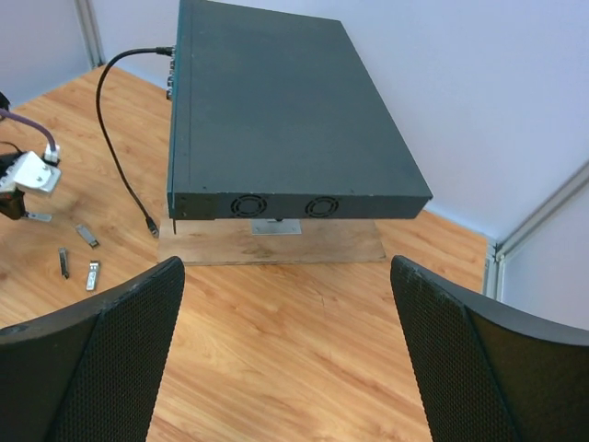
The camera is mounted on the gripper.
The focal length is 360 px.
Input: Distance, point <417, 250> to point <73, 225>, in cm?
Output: 68.2 centimetres
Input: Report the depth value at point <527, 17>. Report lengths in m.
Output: 0.559 metres
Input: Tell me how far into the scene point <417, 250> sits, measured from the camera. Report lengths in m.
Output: 0.762 metres
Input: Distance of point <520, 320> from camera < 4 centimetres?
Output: no
